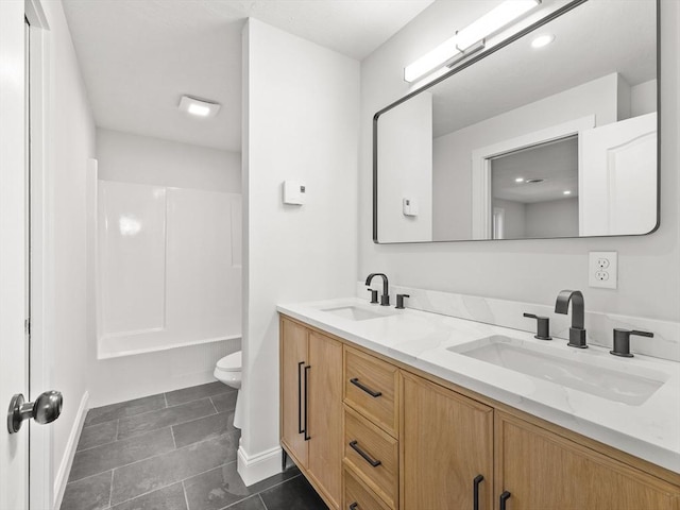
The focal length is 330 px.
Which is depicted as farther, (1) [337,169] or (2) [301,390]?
(1) [337,169]

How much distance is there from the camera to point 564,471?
2.14 ft

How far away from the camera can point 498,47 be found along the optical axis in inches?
54.1

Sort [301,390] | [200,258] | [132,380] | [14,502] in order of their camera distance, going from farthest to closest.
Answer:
[200,258]
[132,380]
[301,390]
[14,502]

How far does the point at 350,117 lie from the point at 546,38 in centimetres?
113

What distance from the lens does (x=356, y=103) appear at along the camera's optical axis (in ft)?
7.04

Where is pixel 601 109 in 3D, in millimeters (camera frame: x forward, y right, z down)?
(1086, 849, -470)

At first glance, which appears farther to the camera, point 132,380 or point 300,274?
point 132,380

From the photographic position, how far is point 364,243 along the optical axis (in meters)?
2.11

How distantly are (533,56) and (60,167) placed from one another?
2105mm

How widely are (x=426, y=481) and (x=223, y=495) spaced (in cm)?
119

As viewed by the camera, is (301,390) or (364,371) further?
(301,390)

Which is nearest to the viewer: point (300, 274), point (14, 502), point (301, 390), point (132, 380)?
point (14, 502)

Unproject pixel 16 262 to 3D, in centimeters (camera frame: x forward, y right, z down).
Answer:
(63, -61, 1)

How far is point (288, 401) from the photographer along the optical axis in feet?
5.72

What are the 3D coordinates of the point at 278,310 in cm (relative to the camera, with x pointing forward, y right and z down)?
(181, -33, 30)

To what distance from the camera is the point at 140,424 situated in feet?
7.64

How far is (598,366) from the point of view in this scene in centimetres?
94

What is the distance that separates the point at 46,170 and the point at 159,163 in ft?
7.54

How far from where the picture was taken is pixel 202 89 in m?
2.45

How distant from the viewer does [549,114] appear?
1227 mm

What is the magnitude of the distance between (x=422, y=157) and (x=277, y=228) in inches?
33.6

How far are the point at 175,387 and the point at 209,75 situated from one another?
254 cm
